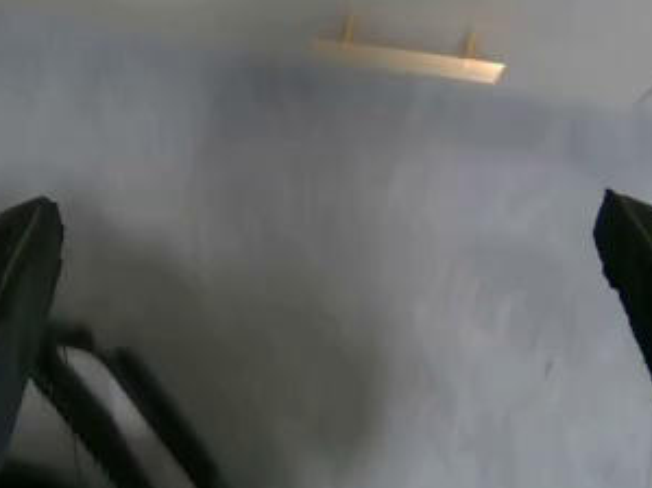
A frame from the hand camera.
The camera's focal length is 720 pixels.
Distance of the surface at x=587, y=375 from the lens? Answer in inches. I'd estimate 28.8in.
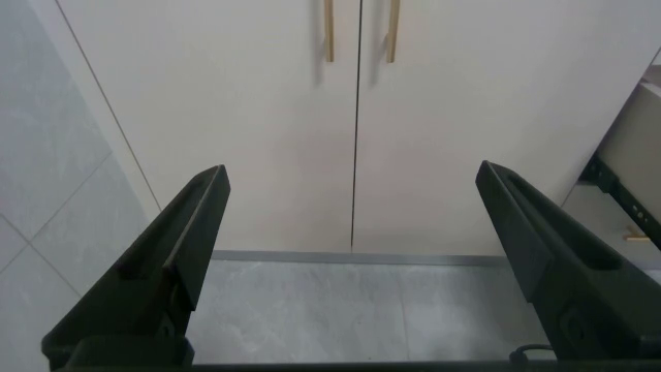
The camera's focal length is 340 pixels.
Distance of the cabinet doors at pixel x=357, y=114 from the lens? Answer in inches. I'd estimate 20.3in.
